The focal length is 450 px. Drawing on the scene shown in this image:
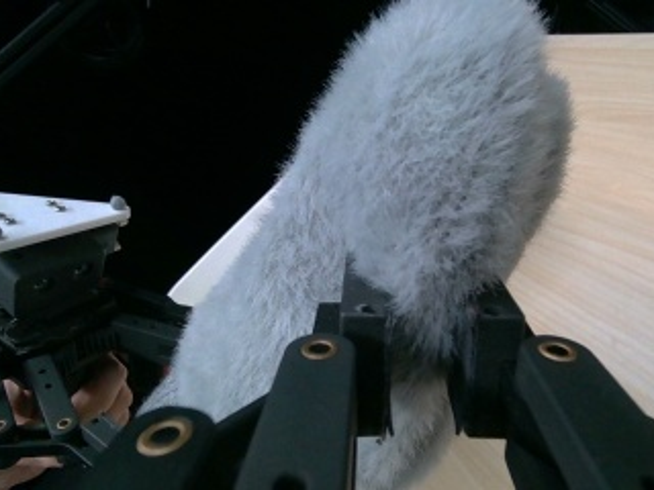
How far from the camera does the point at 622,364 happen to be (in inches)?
9.83

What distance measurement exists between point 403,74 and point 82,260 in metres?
0.20

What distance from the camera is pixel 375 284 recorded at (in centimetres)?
8.7

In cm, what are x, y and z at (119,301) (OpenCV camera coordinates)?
(-11.4, 3.1, 25.7)

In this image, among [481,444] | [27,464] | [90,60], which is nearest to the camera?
[27,464]

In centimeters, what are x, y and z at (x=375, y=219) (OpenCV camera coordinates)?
(1.0, -0.5, 8.8)

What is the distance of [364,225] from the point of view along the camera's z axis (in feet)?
0.29

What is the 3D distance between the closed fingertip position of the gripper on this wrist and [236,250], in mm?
372

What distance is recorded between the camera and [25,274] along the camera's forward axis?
0.21 m

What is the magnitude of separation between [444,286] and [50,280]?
0.688ft

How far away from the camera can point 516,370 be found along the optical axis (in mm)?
71

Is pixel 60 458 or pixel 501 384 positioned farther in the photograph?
pixel 60 458

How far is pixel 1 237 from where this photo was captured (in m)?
0.20

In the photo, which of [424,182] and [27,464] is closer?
[424,182]

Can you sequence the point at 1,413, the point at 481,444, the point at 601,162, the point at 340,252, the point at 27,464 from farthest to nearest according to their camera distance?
1. the point at 601,162
2. the point at 481,444
3. the point at 27,464
4. the point at 1,413
5. the point at 340,252

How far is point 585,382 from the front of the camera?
5.8cm

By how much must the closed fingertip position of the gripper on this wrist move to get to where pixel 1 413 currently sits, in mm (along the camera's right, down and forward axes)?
(-149, 61, 79)

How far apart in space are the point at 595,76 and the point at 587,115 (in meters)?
0.06

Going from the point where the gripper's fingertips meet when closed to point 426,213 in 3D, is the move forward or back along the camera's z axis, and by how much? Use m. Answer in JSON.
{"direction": "back", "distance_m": 0.029}

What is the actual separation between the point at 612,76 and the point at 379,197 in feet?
1.45

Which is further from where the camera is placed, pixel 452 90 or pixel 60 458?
pixel 60 458

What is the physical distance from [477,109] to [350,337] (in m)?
0.05

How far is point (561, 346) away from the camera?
0.220 ft

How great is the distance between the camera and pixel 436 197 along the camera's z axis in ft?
0.27

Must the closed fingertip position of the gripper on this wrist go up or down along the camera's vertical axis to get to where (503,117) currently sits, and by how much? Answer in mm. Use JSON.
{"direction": "up", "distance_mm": 30}

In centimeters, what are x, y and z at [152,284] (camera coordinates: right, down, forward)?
(-41.5, 9.6, 110.8)

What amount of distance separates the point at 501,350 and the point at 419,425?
32mm
